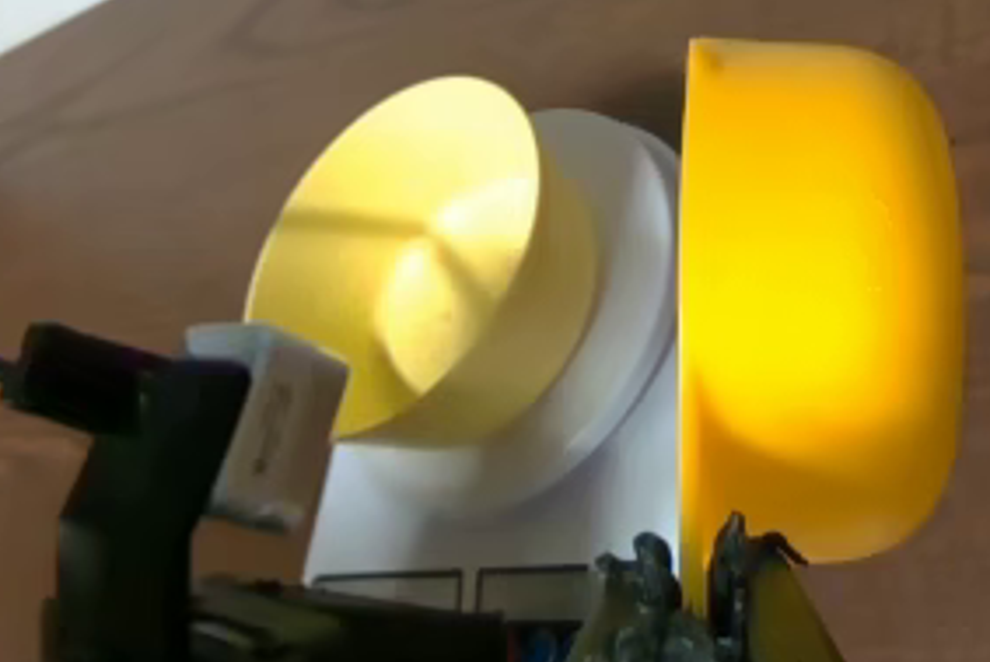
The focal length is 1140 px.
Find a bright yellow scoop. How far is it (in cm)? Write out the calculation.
Pixel: (820, 355)
Endpoints: (680, 308), (960, 308)
Size in pixels = 960 - 680 = 280 px
Real size ≈ 2.9 cm
Depth = focal length * real size / size in pixels = 1140 * 2.9 / 280 = 11.8 cm
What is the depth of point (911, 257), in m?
0.112
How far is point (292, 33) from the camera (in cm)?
61.3
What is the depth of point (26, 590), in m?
0.508
